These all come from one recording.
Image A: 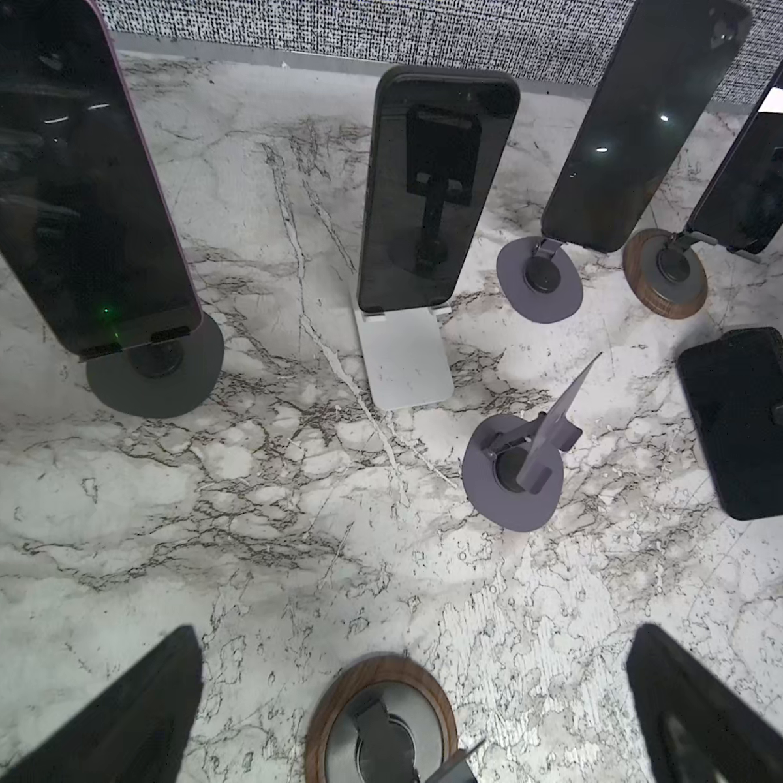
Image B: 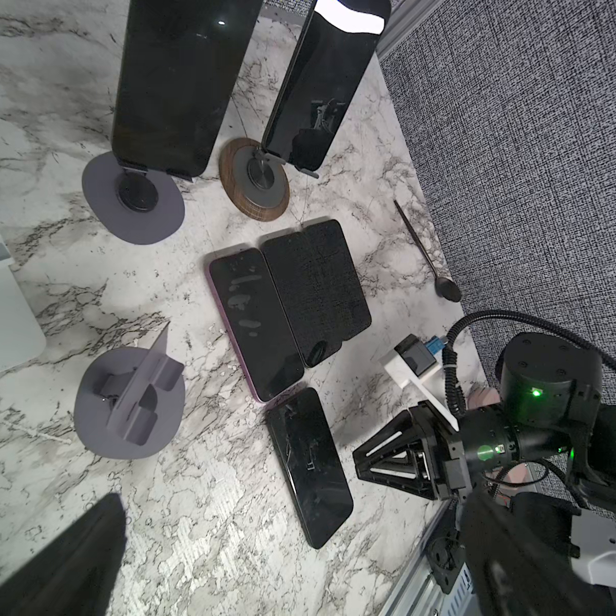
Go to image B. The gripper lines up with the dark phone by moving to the left.
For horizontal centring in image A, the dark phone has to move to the left.
